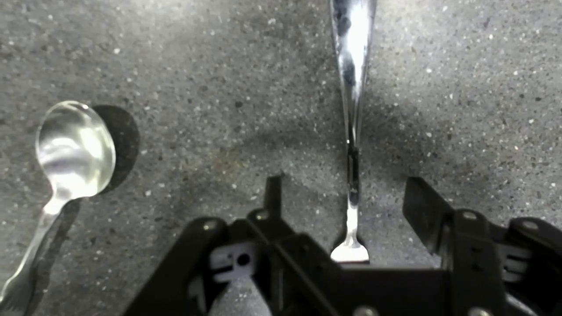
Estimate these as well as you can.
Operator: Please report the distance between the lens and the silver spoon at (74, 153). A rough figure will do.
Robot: 0.15 m
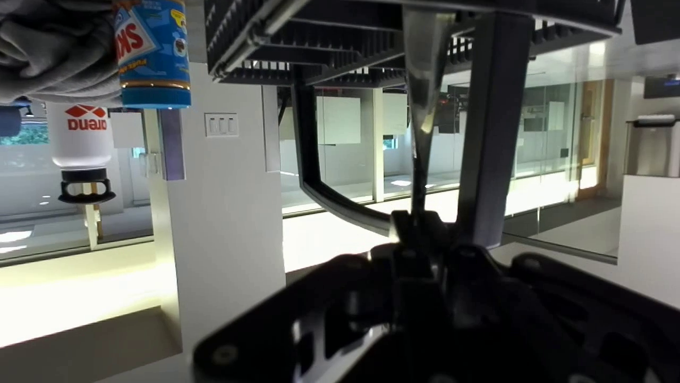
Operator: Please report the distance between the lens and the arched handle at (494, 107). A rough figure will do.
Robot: 0.15 m
